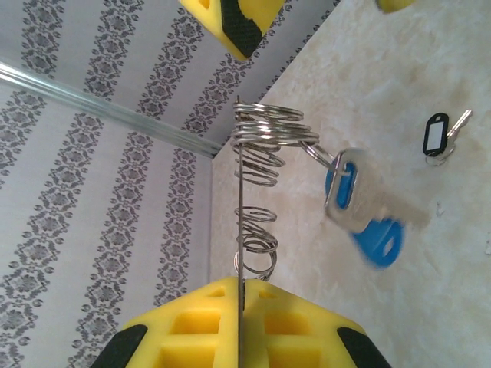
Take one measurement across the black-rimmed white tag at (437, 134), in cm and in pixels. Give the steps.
Physical span: about 2.0 cm
Edge pixels: (425, 133), (446, 136)
Apparent span = sqrt((446 - 425)^2 + (136 - 133)^2) = 21 px
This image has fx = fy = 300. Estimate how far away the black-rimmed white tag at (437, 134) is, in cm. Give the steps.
Distance = focal length * physical span / apparent span = 300 * 2.0 / 21 = 28.6 cm
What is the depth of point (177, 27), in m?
0.646
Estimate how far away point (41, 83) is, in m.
0.723
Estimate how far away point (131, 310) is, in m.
0.594
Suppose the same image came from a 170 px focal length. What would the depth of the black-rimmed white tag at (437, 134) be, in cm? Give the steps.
Distance = focal length * physical span / apparent span = 170 * 2.0 / 21 = 16.2 cm
